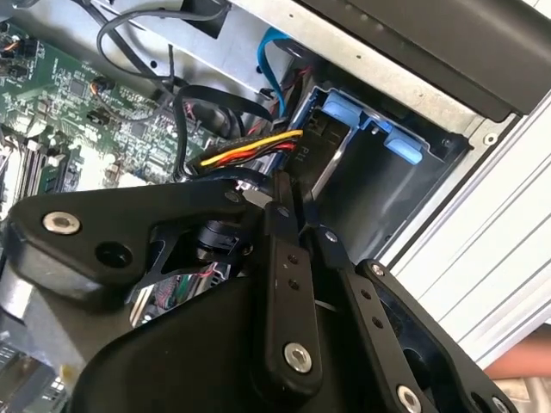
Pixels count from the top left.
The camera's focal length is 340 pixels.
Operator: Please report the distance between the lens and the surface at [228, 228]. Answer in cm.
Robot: 10.3
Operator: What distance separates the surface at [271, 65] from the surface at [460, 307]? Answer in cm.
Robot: 34.3
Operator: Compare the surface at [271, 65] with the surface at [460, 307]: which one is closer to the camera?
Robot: surface at [271, 65]
